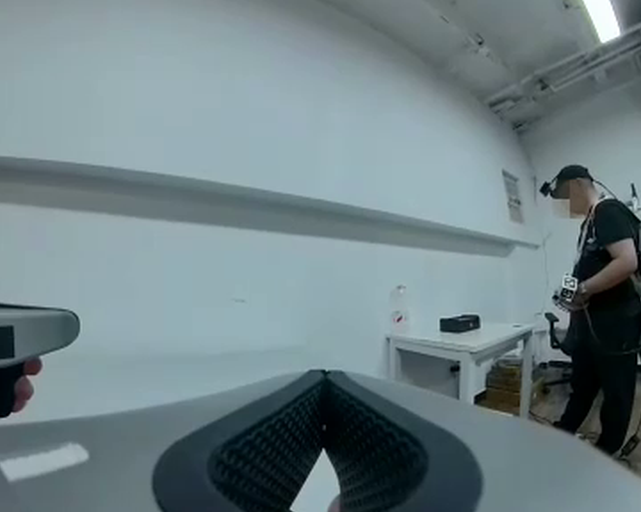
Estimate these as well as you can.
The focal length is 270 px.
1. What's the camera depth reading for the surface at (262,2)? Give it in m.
1.3
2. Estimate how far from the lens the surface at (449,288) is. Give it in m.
1.8
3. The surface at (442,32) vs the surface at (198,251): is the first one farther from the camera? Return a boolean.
True
